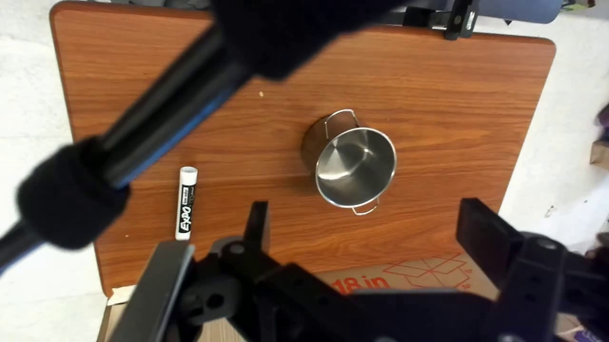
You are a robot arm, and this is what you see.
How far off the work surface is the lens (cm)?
Approx. 37.5 centimeters.
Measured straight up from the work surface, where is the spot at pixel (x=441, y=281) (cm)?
Approx. 5.2 centimeters.
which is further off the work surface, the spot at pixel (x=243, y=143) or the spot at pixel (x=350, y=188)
The spot at pixel (x=350, y=188).
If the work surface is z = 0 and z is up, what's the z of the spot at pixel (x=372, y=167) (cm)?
Approx. 2.2 centimeters.
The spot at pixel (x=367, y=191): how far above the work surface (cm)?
Approx. 4.3 centimeters.
